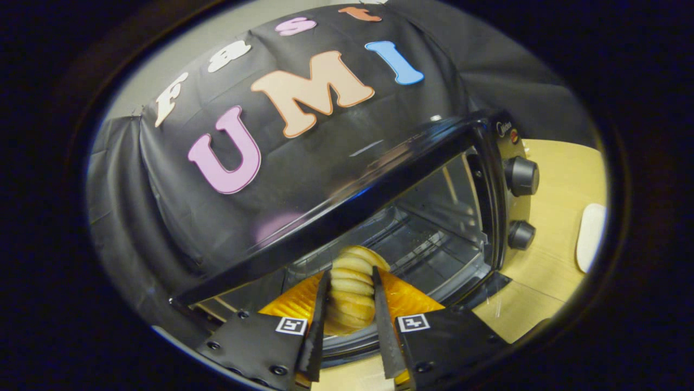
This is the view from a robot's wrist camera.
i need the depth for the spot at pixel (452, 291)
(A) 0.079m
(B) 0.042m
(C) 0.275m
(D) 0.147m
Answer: D
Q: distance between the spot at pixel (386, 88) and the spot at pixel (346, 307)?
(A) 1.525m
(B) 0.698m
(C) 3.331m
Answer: B
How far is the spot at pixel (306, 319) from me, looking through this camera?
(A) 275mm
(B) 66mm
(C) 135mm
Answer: B
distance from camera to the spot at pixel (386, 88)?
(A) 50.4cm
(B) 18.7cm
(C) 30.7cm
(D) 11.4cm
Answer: A
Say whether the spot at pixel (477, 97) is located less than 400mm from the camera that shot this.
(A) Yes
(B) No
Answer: B
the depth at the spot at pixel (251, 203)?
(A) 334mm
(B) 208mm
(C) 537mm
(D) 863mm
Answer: C
